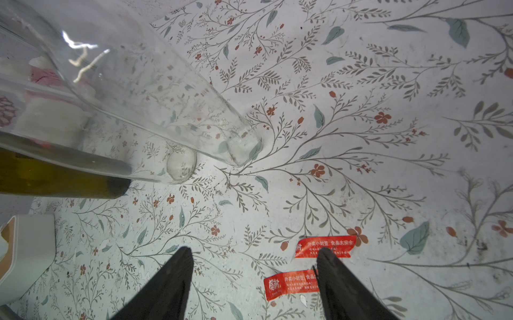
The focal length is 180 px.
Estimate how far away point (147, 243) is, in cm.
31.1
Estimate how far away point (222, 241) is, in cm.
25.4
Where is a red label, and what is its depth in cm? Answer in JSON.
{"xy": [341, 244], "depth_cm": 19.6}
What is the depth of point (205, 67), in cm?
35.7
